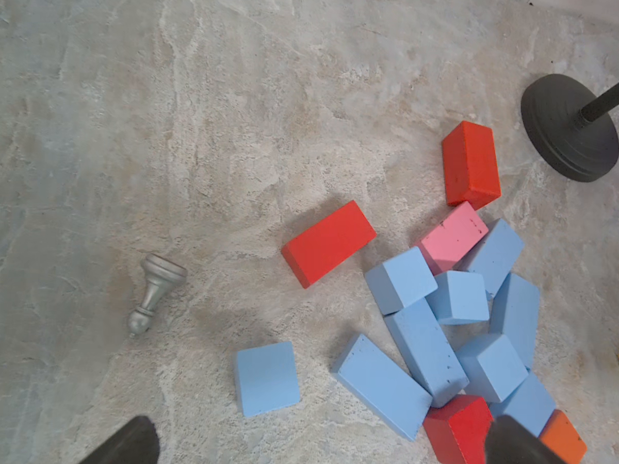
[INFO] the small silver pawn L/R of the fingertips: Left.
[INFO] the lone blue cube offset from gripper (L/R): Left by 28 mm.
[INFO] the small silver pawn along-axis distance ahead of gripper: 87 mm.
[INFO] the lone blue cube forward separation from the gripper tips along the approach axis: 60 mm.
